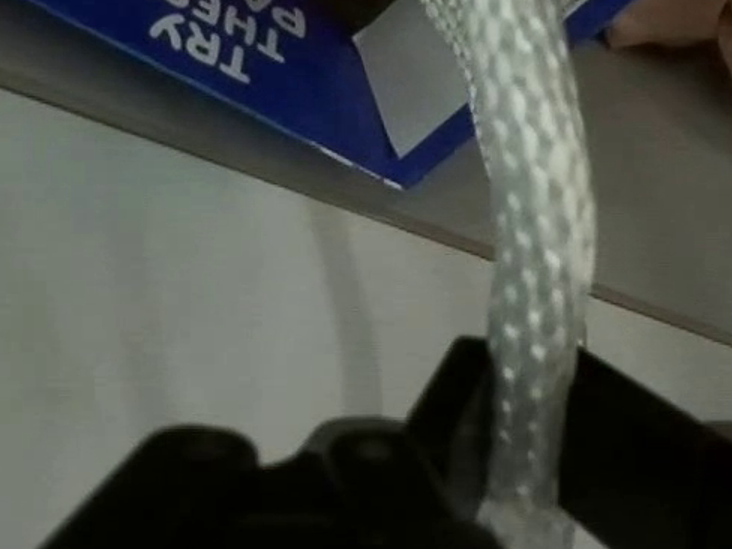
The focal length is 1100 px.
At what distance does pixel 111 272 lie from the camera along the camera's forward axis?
323 mm

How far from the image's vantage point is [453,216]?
43.3 cm

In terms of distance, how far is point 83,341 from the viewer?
30.0 cm

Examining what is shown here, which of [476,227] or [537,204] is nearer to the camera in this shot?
[537,204]

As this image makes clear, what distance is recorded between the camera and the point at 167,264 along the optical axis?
33.6cm

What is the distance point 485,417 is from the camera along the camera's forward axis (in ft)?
0.516

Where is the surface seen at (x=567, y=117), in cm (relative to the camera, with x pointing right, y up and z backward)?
(2.7, 2.1, -14.8)

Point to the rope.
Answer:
(497, 36)

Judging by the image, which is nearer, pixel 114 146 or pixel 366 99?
pixel 114 146

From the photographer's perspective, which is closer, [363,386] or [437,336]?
[363,386]

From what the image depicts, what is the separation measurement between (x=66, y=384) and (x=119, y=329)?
0.091 feet

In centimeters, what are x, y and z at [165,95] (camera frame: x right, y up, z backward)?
(-7.2, 6.4, -38.8)

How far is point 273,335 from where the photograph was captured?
34.1 cm

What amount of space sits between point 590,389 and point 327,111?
0.817 ft

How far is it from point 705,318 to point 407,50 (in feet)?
0.590

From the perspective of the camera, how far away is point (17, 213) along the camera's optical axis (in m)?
0.319

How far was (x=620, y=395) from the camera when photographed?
0.507 ft

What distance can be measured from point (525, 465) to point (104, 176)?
225 mm
